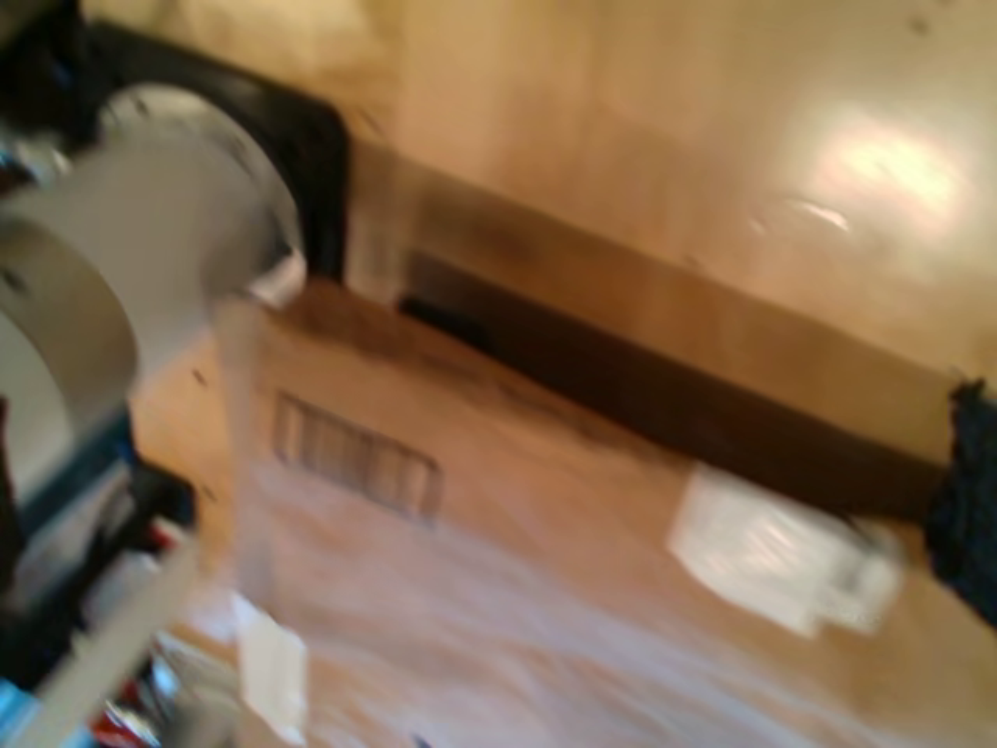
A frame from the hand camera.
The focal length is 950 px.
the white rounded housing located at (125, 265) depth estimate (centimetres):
38
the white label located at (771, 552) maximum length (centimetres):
8
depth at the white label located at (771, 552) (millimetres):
368
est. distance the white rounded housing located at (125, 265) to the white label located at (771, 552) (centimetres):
28
